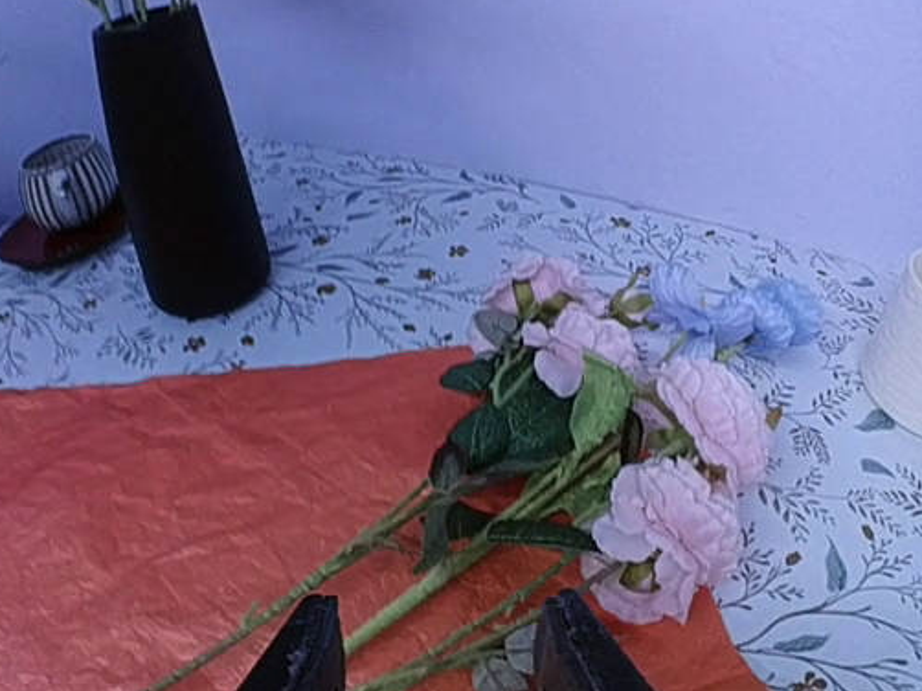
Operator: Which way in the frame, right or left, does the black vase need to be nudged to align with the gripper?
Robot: right
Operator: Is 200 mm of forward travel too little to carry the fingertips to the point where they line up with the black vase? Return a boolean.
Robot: true
